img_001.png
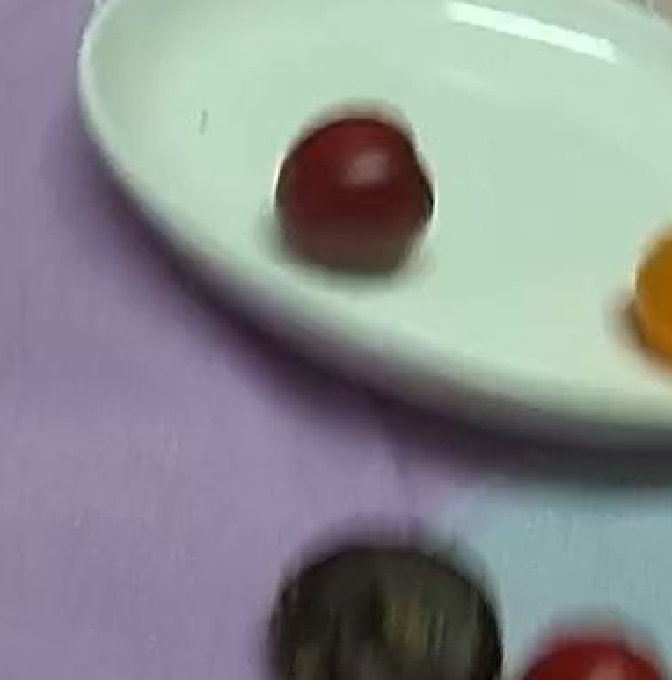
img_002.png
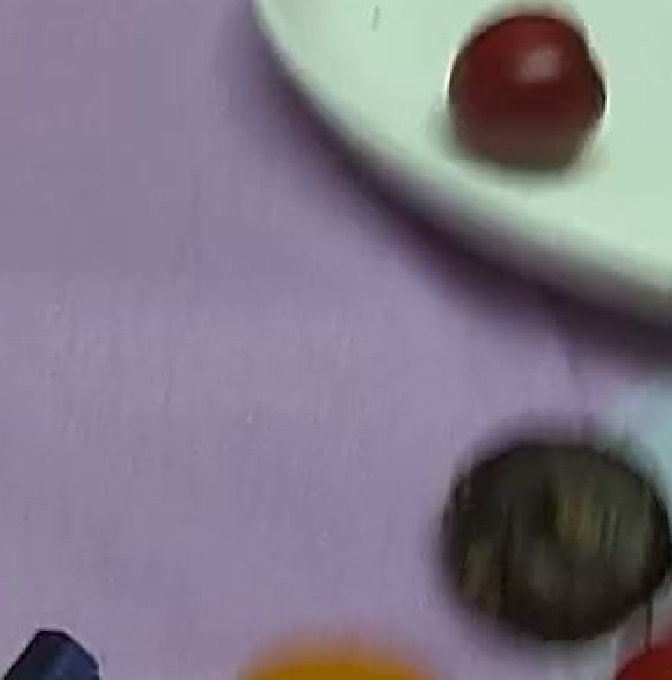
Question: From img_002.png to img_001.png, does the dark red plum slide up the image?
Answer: No

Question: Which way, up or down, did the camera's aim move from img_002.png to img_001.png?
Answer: Up

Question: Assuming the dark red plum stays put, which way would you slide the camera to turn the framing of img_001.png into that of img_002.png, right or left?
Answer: Left

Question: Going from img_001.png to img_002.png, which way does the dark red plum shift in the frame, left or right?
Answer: Right

